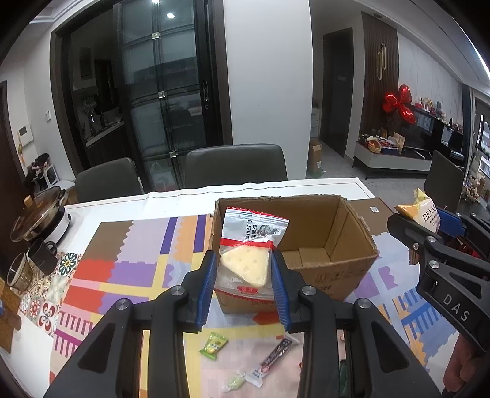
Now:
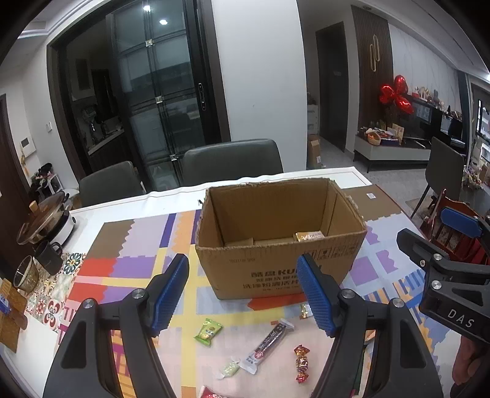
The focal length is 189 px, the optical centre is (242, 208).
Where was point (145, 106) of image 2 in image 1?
[147, 100]
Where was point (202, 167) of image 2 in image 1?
[205, 169]
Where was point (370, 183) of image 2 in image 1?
[373, 195]
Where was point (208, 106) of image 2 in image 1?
[211, 104]
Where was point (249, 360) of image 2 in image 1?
[255, 374]
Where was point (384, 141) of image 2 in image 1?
[385, 150]
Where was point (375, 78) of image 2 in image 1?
[380, 86]
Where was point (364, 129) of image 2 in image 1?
[365, 136]
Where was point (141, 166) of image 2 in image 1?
[139, 160]
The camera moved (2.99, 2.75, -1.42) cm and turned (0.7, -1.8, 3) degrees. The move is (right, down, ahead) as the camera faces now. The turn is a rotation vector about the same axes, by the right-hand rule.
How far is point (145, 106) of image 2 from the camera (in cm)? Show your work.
Match in image 1: (147, 100)
Lens distortion: too large to triangulate
Depth by eye ≈ 118.7 cm
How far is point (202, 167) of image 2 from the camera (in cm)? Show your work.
Match in image 1: (205, 169)
Lens distortion: small
With the camera's turn undone = (205, 169) rotated by (-0.7, 1.8, -3) degrees = (209, 173)
Shift in x = 209 - 202 = 7 px, too small to triangulate
Depth by eye ≈ 69.4 cm
